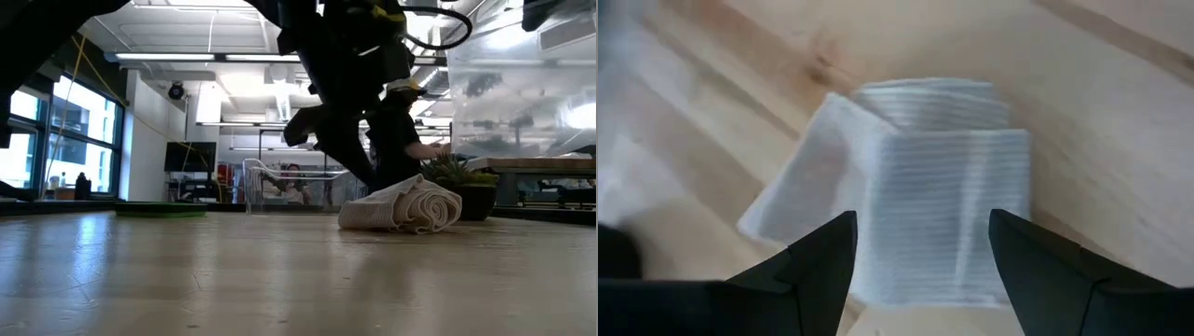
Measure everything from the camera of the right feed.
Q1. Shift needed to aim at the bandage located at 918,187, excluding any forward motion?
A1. 2 mm left, 9 mm up

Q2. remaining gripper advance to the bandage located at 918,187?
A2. 12 mm

